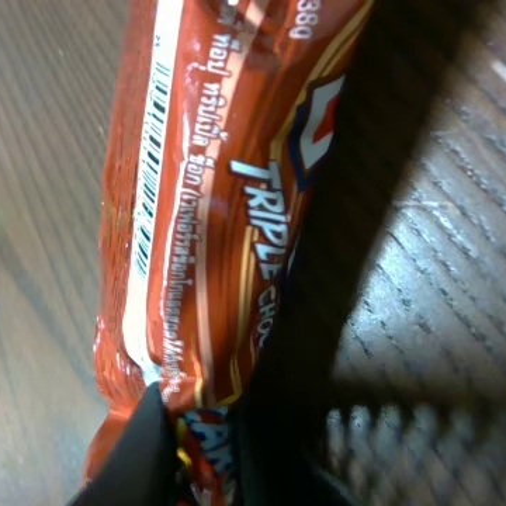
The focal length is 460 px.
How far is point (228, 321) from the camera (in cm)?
7.3
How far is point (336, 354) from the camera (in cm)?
8.0
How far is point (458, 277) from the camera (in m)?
0.064
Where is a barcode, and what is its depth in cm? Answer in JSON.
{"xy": [159, 79], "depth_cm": 6.9}
